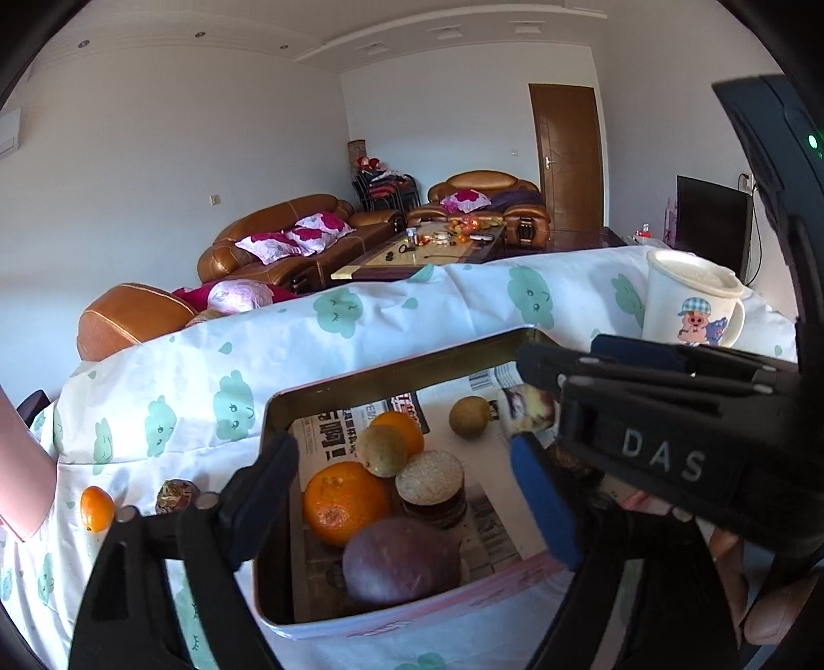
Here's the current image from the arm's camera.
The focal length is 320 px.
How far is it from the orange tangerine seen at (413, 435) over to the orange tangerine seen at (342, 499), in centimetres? Roughly 5.7 centimeters
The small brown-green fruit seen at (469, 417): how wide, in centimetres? Roughly 2.5 centimeters
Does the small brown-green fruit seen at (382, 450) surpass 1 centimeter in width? Yep
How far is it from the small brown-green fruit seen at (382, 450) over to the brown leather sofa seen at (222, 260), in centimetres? Roughly 250.3 centimeters
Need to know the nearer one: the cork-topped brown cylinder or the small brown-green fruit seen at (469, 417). The cork-topped brown cylinder
